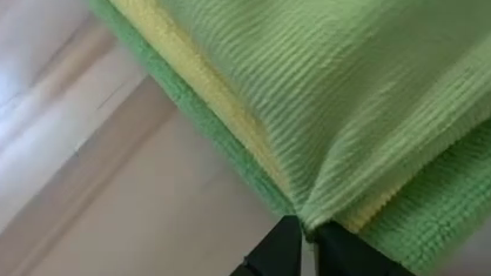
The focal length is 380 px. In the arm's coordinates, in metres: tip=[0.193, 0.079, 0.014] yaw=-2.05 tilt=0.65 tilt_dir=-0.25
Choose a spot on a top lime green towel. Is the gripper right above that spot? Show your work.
Top lime green towel: pixel (305, 206)
Spot straight below the gripper: (311, 238)
Offset right in the picture ≈ 0.002 m
Offset up in the picture ≈ 0.005 m
Picture right, in the arm's axes = (cos(yaw), sin(yaw)) = (cos(-2.05), sin(-2.05)) = (-0.461, -0.887)
Picture up, in the arm's axes = (-sin(yaw), cos(yaw)) = (0.887, -0.461)
Move = offset right × picture right + offset up × picture up = 0.002 × (-0.461, -0.887) + 0.005 × (0.887, -0.461) = (0.004, -0.004) m
New position = tip + move = (0.193, 0.079) + (0.004, -0.004) = (0.197, 0.075) m
Length of the move = √(0.004² + (-0.004)²) = 0.006 m
Lined up (within 0.02 m)? 0.006 < 0.02, so yes
